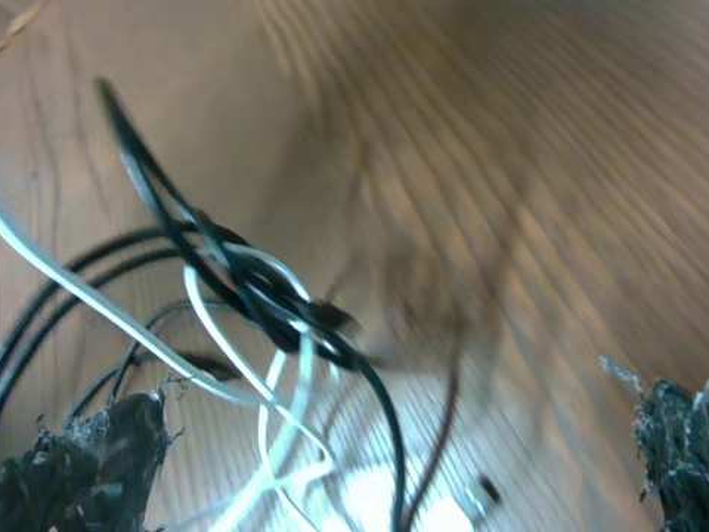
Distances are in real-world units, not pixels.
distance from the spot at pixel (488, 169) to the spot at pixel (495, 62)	66 mm
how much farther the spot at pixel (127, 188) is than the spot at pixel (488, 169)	162 mm
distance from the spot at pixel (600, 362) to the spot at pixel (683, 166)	90 mm
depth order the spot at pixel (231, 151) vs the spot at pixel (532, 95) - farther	the spot at pixel (231, 151)
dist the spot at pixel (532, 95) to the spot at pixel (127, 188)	317 mm
